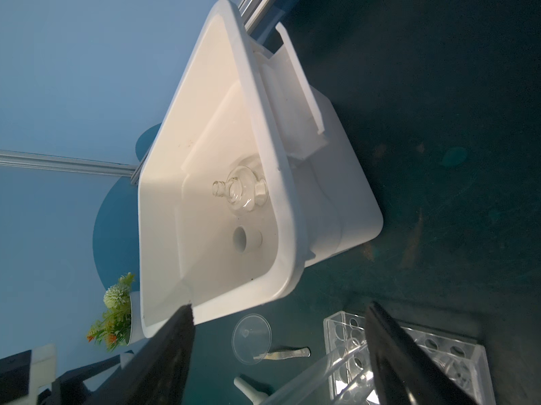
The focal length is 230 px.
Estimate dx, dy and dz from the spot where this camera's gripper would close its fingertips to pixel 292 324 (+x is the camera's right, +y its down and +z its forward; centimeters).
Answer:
(3.2, 12.2, 24.9)

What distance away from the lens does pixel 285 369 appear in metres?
0.356

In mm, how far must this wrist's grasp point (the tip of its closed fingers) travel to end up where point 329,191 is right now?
123

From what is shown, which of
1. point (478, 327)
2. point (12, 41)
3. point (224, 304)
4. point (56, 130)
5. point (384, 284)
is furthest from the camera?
point (56, 130)

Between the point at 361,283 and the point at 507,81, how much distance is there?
218 mm

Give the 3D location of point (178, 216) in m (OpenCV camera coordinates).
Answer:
(-0.170, 0.022, 0.426)

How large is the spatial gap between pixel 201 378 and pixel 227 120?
56.4cm

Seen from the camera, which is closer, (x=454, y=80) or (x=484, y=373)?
(x=484, y=373)

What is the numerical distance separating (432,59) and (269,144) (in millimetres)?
202

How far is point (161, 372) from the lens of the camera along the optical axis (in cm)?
7.5

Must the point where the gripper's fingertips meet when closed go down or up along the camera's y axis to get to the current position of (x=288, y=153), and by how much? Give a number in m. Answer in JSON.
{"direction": "up", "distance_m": 0.073}

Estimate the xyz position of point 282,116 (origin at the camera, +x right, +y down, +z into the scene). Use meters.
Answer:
(0.009, -0.060, 0.165)

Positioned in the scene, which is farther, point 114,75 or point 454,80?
point 114,75

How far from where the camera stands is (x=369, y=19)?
0.261 metres

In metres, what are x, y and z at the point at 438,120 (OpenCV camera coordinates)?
(0.160, -0.073, 0.208)

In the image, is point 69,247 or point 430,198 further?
point 69,247

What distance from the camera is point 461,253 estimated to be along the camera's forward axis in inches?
7.79

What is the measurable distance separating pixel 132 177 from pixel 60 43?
20.70 inches

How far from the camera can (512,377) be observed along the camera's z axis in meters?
0.177

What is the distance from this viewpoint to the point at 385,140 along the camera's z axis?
0.807 ft

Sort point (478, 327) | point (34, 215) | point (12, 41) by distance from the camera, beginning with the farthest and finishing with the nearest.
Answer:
point (34, 215), point (12, 41), point (478, 327)

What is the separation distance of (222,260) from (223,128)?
0.797 ft

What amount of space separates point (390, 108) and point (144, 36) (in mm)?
422

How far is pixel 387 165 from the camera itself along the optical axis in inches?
9.65

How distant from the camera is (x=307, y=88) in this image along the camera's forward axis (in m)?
0.160

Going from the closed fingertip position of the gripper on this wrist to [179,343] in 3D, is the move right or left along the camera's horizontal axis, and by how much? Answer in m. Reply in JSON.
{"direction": "left", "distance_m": 0.034}

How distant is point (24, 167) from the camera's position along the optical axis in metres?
0.701
